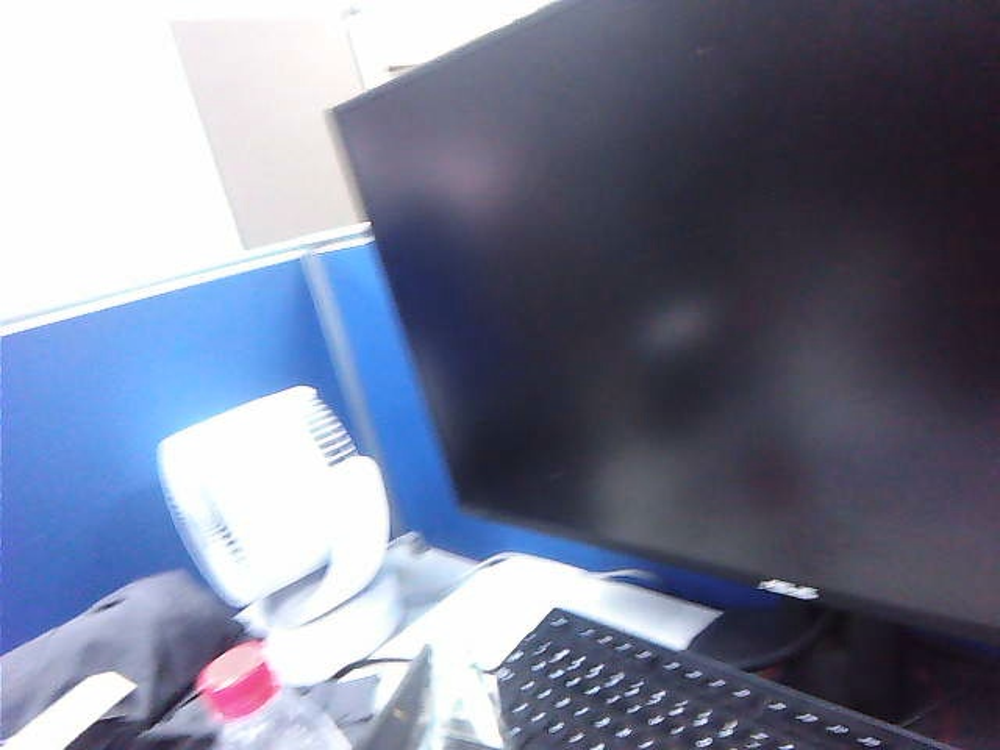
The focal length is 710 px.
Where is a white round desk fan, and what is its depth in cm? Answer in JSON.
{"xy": [278, 508], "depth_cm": 69.7}
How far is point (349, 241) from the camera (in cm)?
90.1
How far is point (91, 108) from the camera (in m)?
1.616
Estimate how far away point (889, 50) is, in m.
0.290
